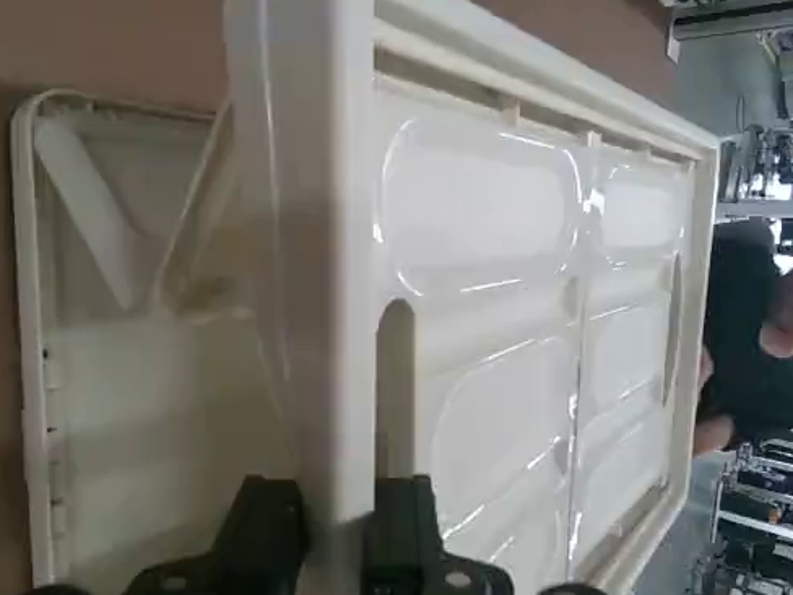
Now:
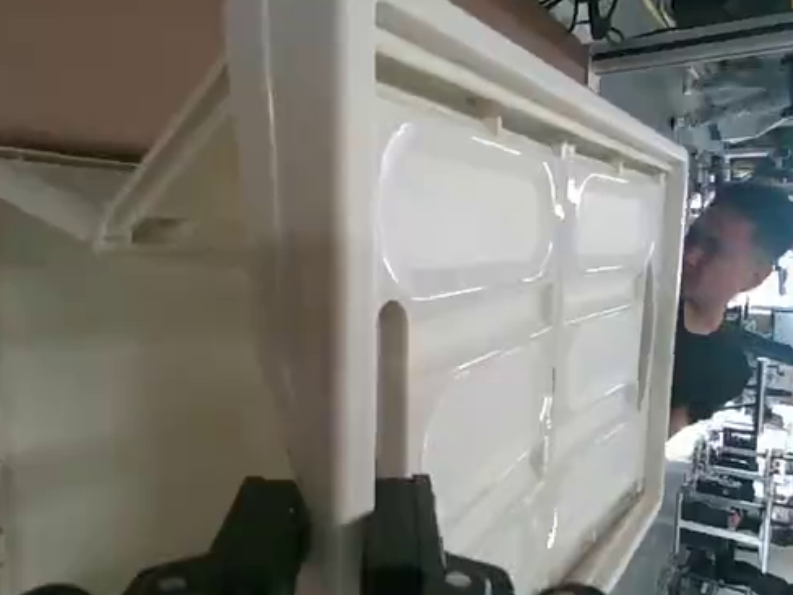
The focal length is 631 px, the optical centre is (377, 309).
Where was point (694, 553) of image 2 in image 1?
[731, 544]
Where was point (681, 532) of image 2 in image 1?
[719, 522]
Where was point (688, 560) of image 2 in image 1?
[724, 550]
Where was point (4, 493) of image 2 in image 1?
[63, 464]
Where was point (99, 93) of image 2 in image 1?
[170, 39]
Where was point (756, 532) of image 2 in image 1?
out of view
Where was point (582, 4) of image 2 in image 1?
out of view
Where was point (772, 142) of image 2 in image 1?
out of view
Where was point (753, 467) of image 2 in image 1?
out of view
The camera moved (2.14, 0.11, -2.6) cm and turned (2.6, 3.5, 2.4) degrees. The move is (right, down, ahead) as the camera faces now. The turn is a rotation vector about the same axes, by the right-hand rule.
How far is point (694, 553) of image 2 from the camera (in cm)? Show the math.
Same point in image 1: (731, 544)
Lens distortion: small
With the camera's turn undone = (731, 544) rotated by (-2.6, -3.5, -2.4) degrees = (697, 555)
Disparity in x = 697 - 694 = 3 px, too small to triangulate
Estimated depth ≈ 630.1 cm
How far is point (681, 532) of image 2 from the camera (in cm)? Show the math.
Same point in image 1: (719, 522)
Lens distortion: small
With the camera's turn undone = (719, 522) rotated by (-2.6, -3.5, -2.4) degrees = (685, 534)
Disparity in x = 685 - 681 = 4 px, too small to triangulate
Estimated depth ≈ 646.7 cm
